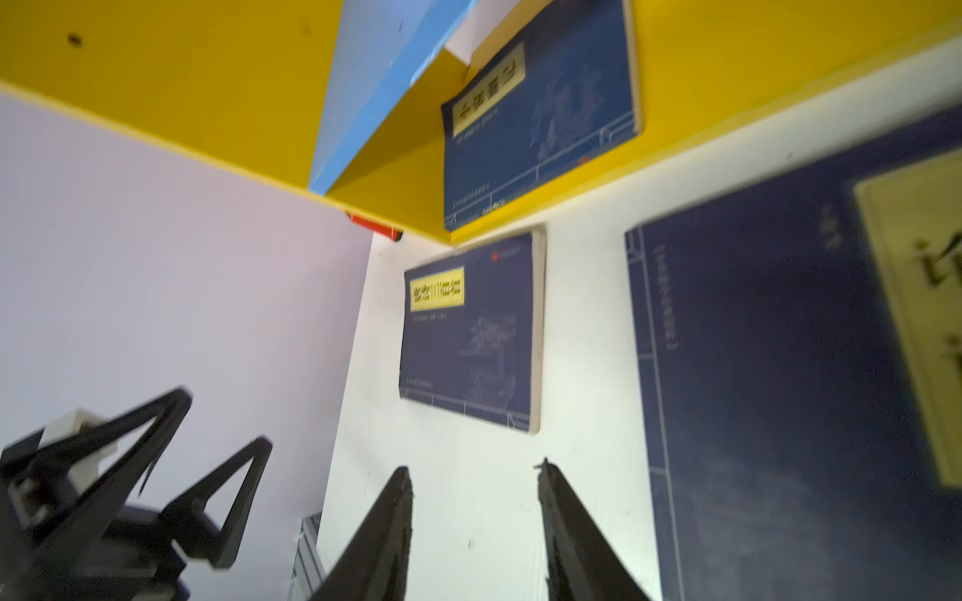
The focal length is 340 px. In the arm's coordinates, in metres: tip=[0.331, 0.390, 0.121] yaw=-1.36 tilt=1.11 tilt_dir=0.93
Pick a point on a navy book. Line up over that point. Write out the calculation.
Navy book: at (549, 107)
Going straight down, the gripper lands at: (658, 452)
Error right in the picture ≈ -0.039 m
Error up in the picture ≈ 0.203 m
Picture right, in the arm's axes = (cos(yaw), sin(yaw)) = (cos(-1.36), sin(-1.36)) = (0.209, -0.978)
Picture up, in the arm's axes = (-sin(yaw), cos(yaw)) = (0.978, 0.209)
Move = error right × picture right + error up × picture up = -0.039 × (0.209, -0.978) + 0.203 × (0.978, 0.209) = (0.190, 0.081) m
Target = tip + move = (0.331, 0.390) + (0.190, 0.081) = (0.521, 0.471) m
Length of the move = √(0.190² + 0.081²) = 0.207 m
Lined up to begin with (within 0.02 m)? 0.207 ≥ 0.02, so no
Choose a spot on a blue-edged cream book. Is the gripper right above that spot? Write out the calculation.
Blue-edged cream book: at (476, 293)
Going straight down, the gripper lands at: (658, 452)
Error right in the picture ≈ -0.133 m
Error up in the picture ≈ 0.100 m
Picture right, in the arm's axes = (cos(yaw), sin(yaw)) = (cos(-1.36), sin(-1.36)) = (0.209, -0.978)
Picture up, in the arm's axes = (-sin(yaw), cos(yaw)) = (0.978, 0.209)
Move = error right × picture right + error up × picture up = -0.133 × (0.209, -0.978) + 0.100 × (0.978, 0.209) = (0.070, 0.151) m
Target = tip + move = (0.331, 0.390) + (0.070, 0.151) = (0.401, 0.541) m
Length of the move = √(0.070² + 0.151²) = 0.166 m
Lined up (within 0.02 m)? 0.166 ≥ 0.02, so no
